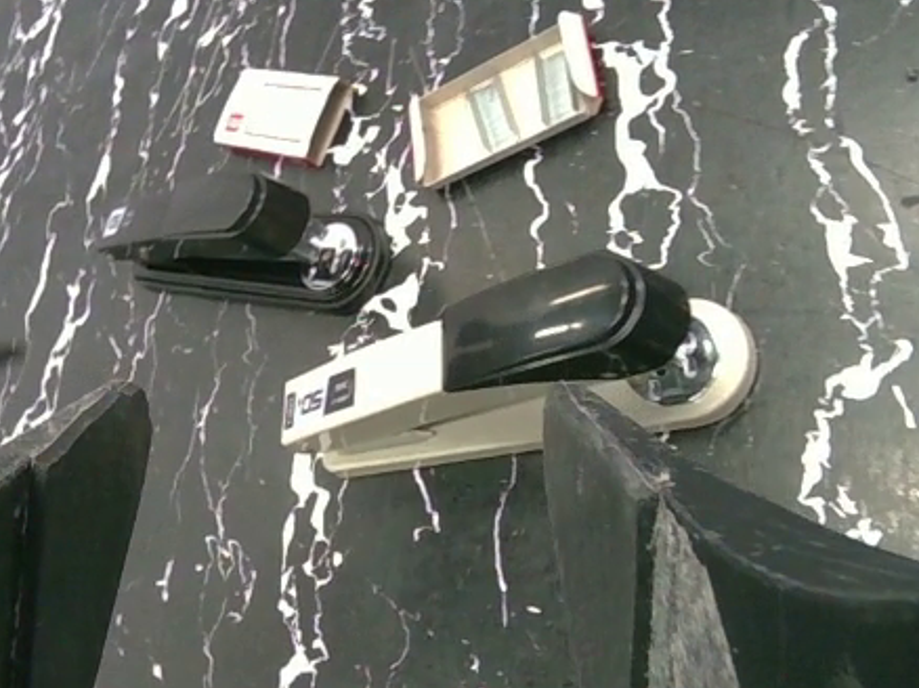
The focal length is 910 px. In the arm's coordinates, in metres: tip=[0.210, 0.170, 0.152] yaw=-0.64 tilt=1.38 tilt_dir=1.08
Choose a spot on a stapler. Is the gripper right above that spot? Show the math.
Stapler: pixel (426, 401)
Going straight down, the gripper lands at: (679, 536)
Offset right in the image ≈ -0.053 m
Offset up in the image ≈ 0.040 m
Image right, in the arm's axes = (cos(yaw), sin(yaw)) = (cos(-0.64), sin(-0.64)) = (0.802, -0.597)
Image up, in the arm's axes = (-sin(yaw), cos(yaw)) = (0.597, 0.802)
Move = offset right * image right + offset up * image up = -0.053 * (0.802, -0.597) + 0.040 * (0.597, 0.802) = (-0.019, 0.064) m
Target = tip + move = (0.210, 0.170) + (-0.019, 0.064) = (0.191, 0.234) m
Distance to move = sqrt((-0.019)^2 + 0.064^2) = 0.067 m
Lined up (within 0.02 m)? 0.067 >= 0.02, so no
